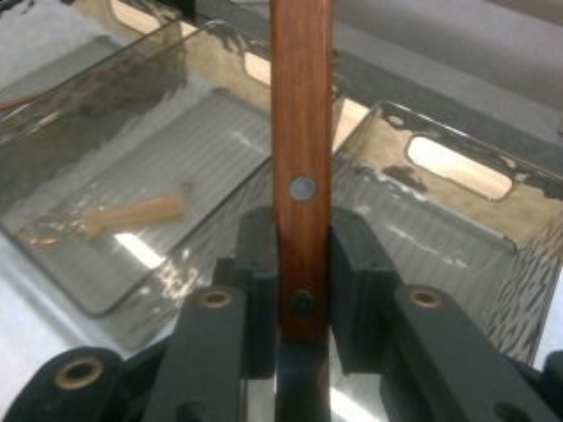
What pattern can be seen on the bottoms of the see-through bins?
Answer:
The bottoms of the bins have a pattern of parallel lines or ridges.
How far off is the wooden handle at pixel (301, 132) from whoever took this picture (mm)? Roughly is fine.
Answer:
82
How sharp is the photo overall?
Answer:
Somewhat soft and grainy
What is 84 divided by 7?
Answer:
12
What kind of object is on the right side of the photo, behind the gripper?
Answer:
A see-through plastic bin
